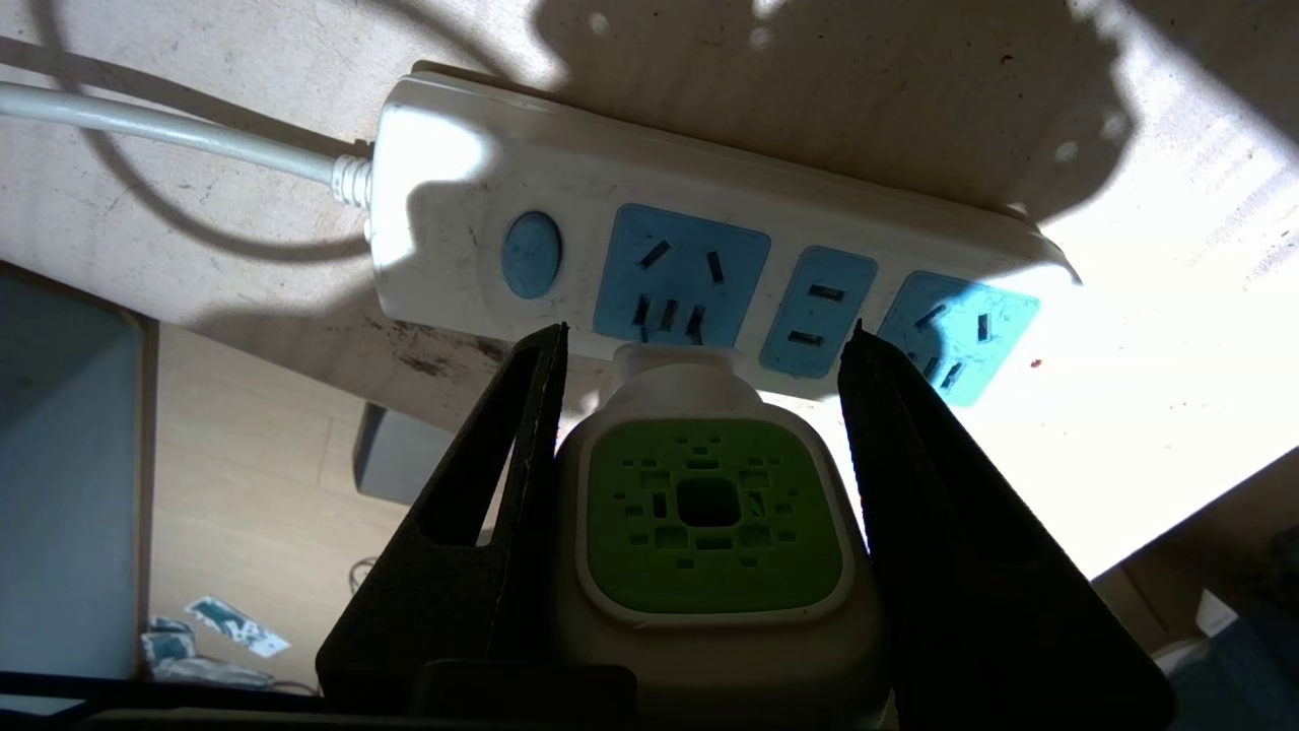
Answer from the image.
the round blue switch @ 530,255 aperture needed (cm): 1.2
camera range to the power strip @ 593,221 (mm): 144
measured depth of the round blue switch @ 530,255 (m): 0.148
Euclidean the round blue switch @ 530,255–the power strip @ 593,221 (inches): 0.6
